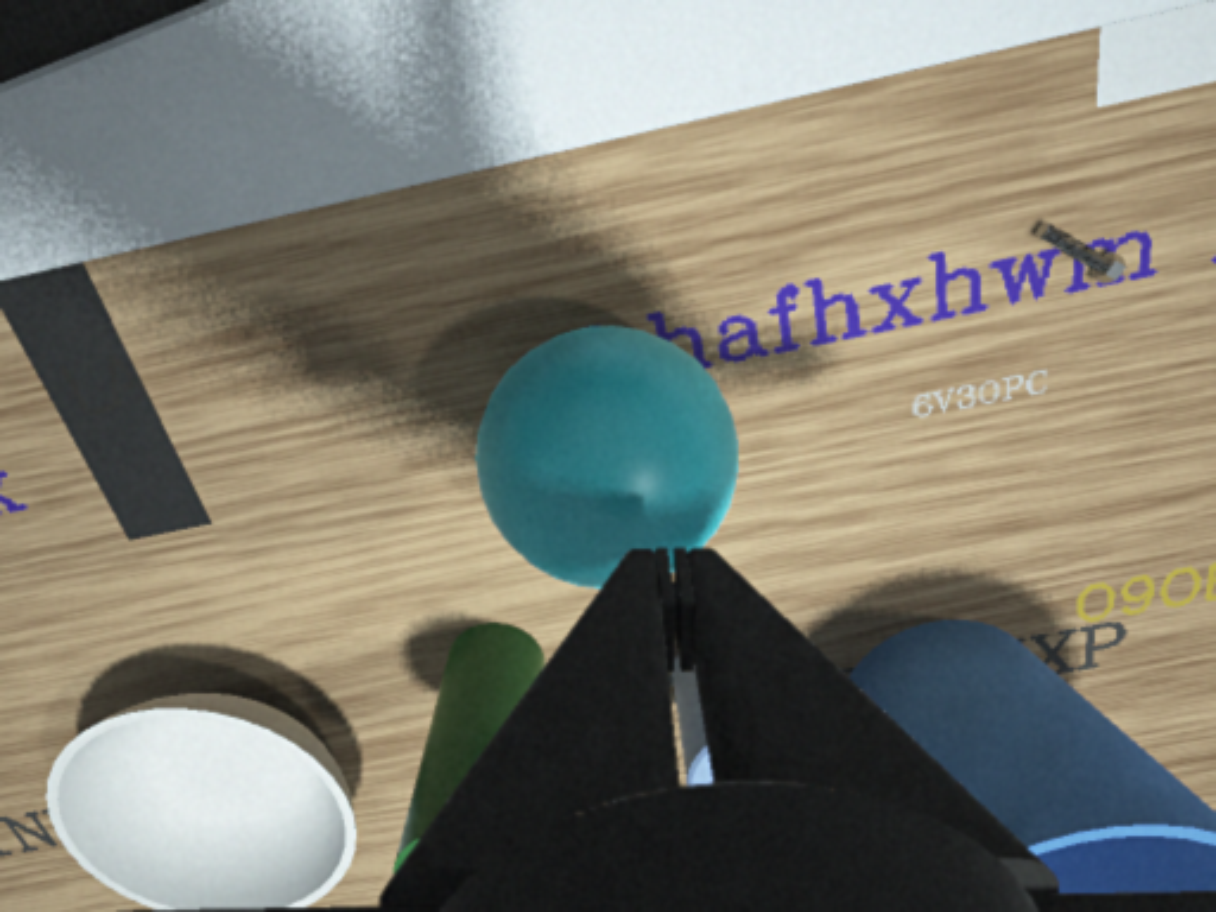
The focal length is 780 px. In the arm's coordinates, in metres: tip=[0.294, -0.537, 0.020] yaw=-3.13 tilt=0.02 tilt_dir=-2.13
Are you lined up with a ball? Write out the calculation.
Ball: at (606, 452)
Where the gripper would land: (661, 521)
Error right in the image: about -0.011 m
Error up in the image: about 0.015 m
Image right, in the arm's axes = (cos(yaw), sin(yaw)) = (cos(-3.13), sin(-3.13)) = (-1.000, -0.012)
Image up, in the arm's axes = (-sin(yaw), cos(yaw)) = (0.012, -1.000)
Move = error right * image right + error up * image up = -0.011 * (-1.000, -0.012) + 0.015 * (0.012, -1.000) = (0.011, -0.015) m
New position = tip + move = (0.294, -0.537) + (0.011, -0.015) = (0.305, -0.552) m
Length of the move = sqrt(0.011^2 + (-0.015)^2) = 0.019 m
Lined up (within 0.02 m)? 0.019 < 0.02, so yes
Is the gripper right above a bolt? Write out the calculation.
Bolt: at (1084, 252)
Where the gripper would land: (661, 521)
Error right in the image: about 0.104 m
Error up in the image: about 0.040 m
Image right, in the arm's axes = (cos(yaw), sin(yaw)) = (cos(-3.13), sin(-3.13)) = (-1.000, -0.012)
Image up, in the arm's axes = (-sin(yaw), cos(yaw)) = (0.012, -1.000)
Move = error right * image right + error up * image up = 0.104 * (-1.000, -0.012) + 0.040 * (0.012, -1.000) = (-0.104, -0.041) m
New position = tip + move = (0.294, -0.537) + (-0.104, -0.041) = (0.190, -0.578) m
Length of the move = sqrt((-0.104)^2 + (-0.041)^2) = 0.112 m
Lined up (within 0.02 m)? 0.112 >= 0.02, so no
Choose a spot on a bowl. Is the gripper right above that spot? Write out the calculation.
Bowl: at (205, 806)
Where the gripper would land: (661, 521)
Error right in the image: about -0.147 m
Error up in the image: about -0.134 m
Image right, in the arm's axes = (cos(yaw), sin(yaw)) = (cos(-3.13), sin(-3.13)) = (-1.000, -0.012)
Image up, in the arm's axes = (-sin(yaw), cos(yaw)) = (0.012, -1.000)
Move = error right * image right + error up * image up = -0.147 * (-1.000, -0.012) + (-0.134) * (0.012, -1.000) = (0.145, 0.136) m
New position = tip + move = (0.294, -0.537) + (0.145, 0.136) = (0.439, -0.401) m
Length of the move = sqrt(0.145^2 + 0.136^2) = 0.199 m
Lined up (within 0.02 m)? 0.199 >= 0.02, so no
